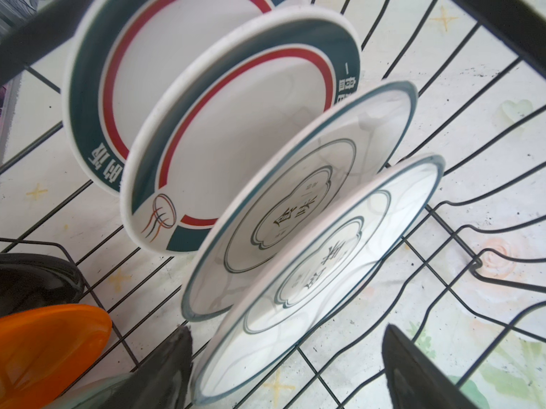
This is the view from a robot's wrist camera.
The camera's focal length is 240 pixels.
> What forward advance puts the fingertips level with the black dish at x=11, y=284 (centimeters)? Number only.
7
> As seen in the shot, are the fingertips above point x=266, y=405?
yes
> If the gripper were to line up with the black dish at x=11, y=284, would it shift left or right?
left
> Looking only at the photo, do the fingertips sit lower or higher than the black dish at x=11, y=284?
lower
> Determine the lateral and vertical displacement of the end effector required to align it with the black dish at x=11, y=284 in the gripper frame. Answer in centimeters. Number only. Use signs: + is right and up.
[-19, -3]
